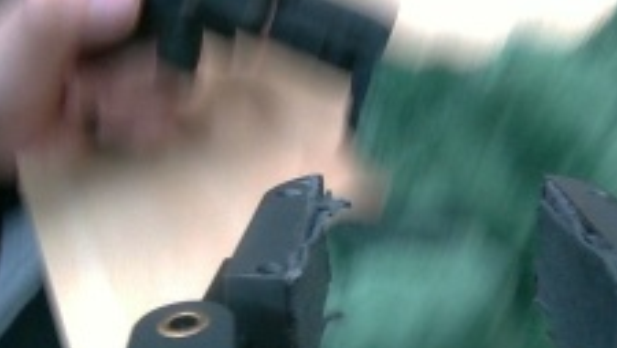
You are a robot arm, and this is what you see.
**Does the surface at (297, 311) appear closer to the camera than the surface at (248, 130) in this picture? Answer yes or no.**
Yes

**Does the surface at (530, 184) appear closer to the camera than the surface at (124, 223) in this picture? Answer yes or no.**
Yes

**Does the surface at (289, 302) appear closer to the camera than the surface at (253, 83) in this picture? Answer yes or no.**
Yes

**How far into the scene is the surface at (574, 231), counting from the camera?**
7.9 cm

**How far apart, point to point, are the surface at (530, 184) and the surface at (289, 302)?**
13.3 cm

**The surface at (248, 130) and the surface at (124, 223): distance?**
7.1 cm

**How far is the surface at (574, 231) away from the surface at (253, 83)?**
25.1 cm

